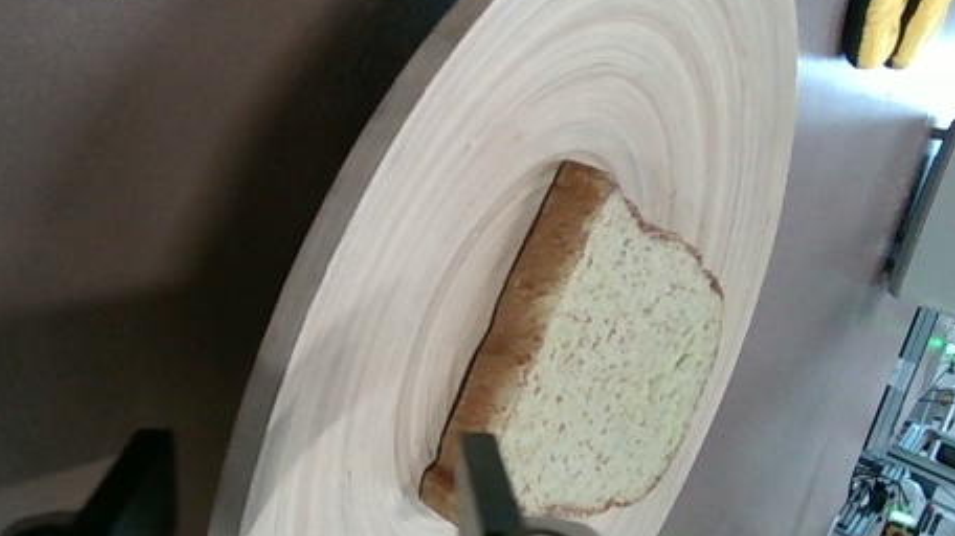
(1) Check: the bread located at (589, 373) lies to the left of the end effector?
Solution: No.
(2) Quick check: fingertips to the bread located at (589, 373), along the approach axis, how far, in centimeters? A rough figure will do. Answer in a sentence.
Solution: Looking down the gripper's axis, the fingertips are behind the bread located at (589, 373) by 12 cm.
